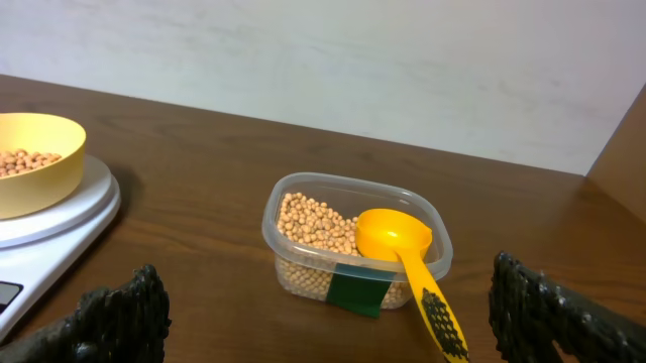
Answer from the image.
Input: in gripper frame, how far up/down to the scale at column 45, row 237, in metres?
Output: Move 0.083 metres down.
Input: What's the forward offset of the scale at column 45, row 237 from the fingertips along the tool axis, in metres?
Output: The scale at column 45, row 237: 0.149 metres.
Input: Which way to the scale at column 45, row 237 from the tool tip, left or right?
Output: From what I can see, left.
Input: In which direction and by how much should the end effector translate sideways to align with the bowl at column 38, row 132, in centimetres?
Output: Approximately 27.3 centimetres left.
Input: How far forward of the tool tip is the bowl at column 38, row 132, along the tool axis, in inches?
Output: 9.0 inches ahead.
